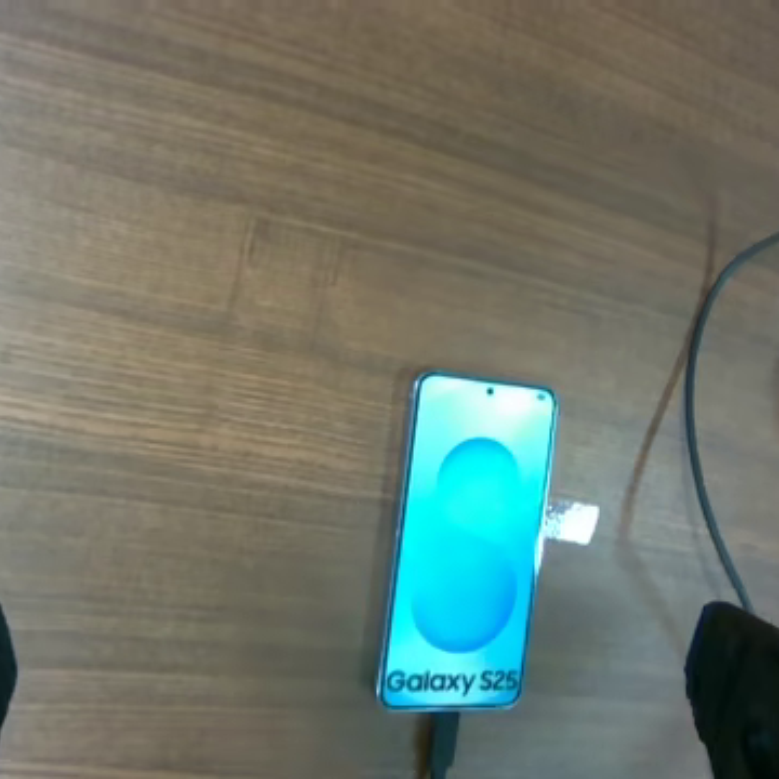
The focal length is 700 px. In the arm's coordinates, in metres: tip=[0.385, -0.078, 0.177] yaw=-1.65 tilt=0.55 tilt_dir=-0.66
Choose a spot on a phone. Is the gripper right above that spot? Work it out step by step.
Phone: pixel (479, 455)
Going straight down, the gripper lands at: (196, 473)
Error right in the picture: about 0.121 m
Error up in the picture: about 0.006 m
Picture right, in the arm's axes = (cos(yaw), sin(yaw)) = (cos(-1.65), sin(-1.65)) = (-0.079, -0.997)
Picture up, in the arm's axes = (-sin(yaw), cos(yaw)) = (0.997, -0.079)
Move = error right * picture right + error up * picture up = 0.121 * (-0.079, -0.997) + 0.006 * (0.997, -0.079) = (-0.004, -0.121) m
Target = tip + move = (0.385, -0.078) + (-0.004, -0.121) = (0.381, -0.199) m
Length of the move = sqrt((-0.004)^2 + (-0.121)^2) = 0.121 m
Lined up (within 0.02 m)? 0.121 >= 0.02, so no
